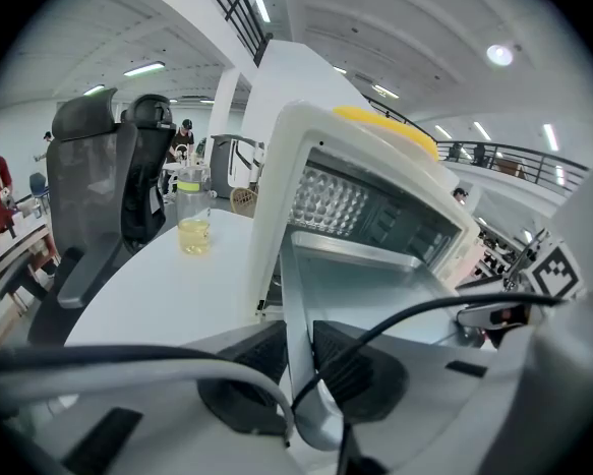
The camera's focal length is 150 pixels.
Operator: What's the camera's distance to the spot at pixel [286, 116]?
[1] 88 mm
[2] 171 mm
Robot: 1
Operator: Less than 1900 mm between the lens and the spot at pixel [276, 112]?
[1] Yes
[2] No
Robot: 2
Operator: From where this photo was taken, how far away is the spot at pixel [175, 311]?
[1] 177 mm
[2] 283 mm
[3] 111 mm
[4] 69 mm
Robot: 1
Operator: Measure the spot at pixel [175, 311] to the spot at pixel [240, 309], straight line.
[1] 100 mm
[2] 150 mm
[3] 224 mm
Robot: 1
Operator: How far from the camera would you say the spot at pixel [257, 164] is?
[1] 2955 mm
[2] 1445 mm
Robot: 1
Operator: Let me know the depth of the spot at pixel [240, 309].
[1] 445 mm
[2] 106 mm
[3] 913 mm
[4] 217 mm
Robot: 4
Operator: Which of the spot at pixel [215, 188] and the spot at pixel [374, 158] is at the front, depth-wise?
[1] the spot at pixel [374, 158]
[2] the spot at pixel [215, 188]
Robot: 1
